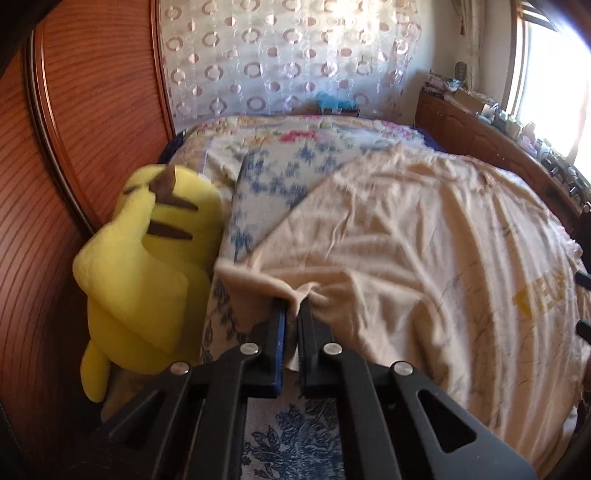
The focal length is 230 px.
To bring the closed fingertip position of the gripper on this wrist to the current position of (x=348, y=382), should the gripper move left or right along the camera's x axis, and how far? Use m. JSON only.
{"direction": "right", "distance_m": 0.017}

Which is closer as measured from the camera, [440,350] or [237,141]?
[440,350]

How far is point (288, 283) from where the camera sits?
15.6 cm

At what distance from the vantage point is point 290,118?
1.147 metres

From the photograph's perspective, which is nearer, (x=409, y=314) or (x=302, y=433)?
(x=302, y=433)

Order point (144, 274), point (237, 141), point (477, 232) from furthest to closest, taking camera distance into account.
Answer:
point (237, 141) > point (144, 274) > point (477, 232)

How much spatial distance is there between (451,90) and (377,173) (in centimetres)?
198.9

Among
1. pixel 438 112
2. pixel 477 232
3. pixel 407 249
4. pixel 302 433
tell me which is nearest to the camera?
pixel 302 433

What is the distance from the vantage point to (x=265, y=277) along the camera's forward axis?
0.393 feet

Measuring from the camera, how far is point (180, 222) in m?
0.351

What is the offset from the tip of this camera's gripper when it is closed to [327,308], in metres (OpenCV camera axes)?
(0.021, 0.003, 0.001)

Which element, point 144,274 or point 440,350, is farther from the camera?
point 144,274

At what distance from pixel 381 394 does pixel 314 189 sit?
0.693ft

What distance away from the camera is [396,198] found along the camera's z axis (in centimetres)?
22.6

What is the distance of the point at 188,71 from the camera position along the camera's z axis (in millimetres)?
1299

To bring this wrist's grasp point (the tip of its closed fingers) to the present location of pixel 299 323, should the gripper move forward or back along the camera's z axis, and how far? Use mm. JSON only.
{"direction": "back", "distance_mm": 34}

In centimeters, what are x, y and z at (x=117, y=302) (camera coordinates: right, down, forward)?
(-20.3, 6.6, 19.8)

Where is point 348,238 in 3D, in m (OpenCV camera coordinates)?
(0.046, -0.006, 0.189)

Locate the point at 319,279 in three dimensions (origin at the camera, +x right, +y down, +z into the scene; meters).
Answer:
(0.018, 0.023, 0.153)

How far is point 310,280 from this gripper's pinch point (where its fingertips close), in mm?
29

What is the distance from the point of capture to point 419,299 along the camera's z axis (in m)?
0.130

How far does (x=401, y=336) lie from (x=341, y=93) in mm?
2064

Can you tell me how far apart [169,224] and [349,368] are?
35.6 cm

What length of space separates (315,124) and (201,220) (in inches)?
38.09

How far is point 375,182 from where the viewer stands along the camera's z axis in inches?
9.64

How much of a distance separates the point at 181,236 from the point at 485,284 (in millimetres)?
409

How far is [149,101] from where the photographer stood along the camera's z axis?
2.156 feet
